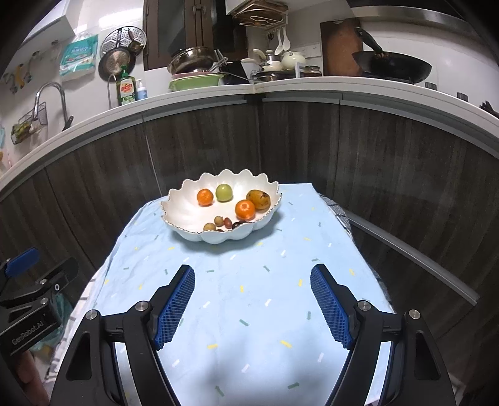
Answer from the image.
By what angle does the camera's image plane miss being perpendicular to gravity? 60 deg
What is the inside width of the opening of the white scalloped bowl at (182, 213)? 10.4 inches
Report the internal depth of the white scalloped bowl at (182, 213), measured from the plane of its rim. 2.3 inches
